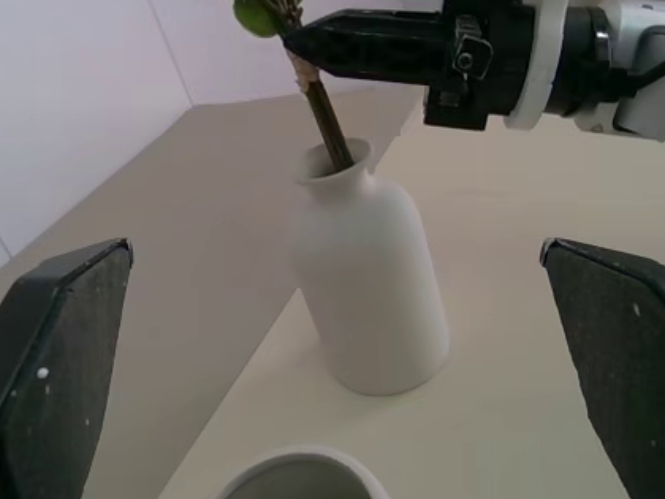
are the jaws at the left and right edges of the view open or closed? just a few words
they're wide open
distance from the matte white ceramic bottle-shaped vase @ (x=371, y=290) to the point at (x=664, y=92)? In centimetres, please. Reply in plain English.
A straight line from the matte white ceramic bottle-shaped vase @ (x=371, y=290) to the point at (x=664, y=92) would be 16.4cm long.
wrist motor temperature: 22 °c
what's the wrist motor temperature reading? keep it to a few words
22 °c
Please estimate how far the point at (x=250, y=485) lies from the point at (x=135, y=154). In centimetres, please. Reply in plain English.
From the point at (x=250, y=485) to the point at (x=135, y=154) it is 74.1cm.
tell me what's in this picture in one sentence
a robot gripper is holding some plant stems in the mouth of a white vase on a pale surface, with another round white rim in front and two dark gripper jaws at the sides.
Please compute the straight-line distance between the point at (x=463, y=67) and the point at (x=656, y=393). In centimetres, please. Reply in plain English.
The distance separating the point at (x=463, y=67) and the point at (x=656, y=393) is roughly 21.1cm.
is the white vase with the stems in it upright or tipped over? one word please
upright
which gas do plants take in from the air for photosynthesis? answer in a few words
carbon dioxide
So how far away from us is the point at (x=8, y=198) in this picture? In centimetres, please. Reply in plain English.
Looking through the camera, the point at (x=8, y=198) is about 68.2cm away.
